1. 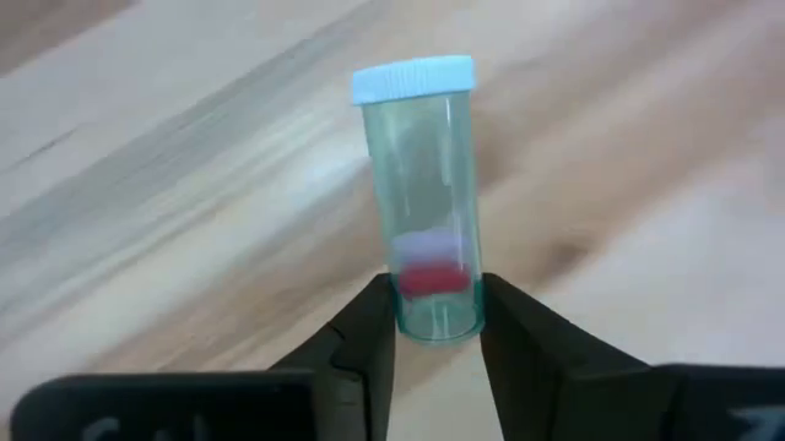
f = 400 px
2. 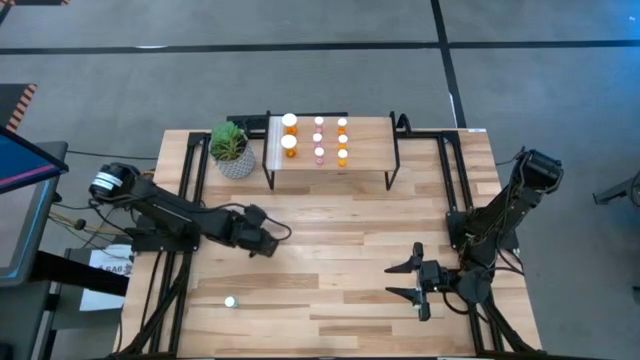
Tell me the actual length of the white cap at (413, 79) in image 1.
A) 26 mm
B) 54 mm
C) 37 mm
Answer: A)
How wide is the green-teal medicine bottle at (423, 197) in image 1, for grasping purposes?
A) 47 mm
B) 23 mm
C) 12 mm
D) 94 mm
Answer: B)
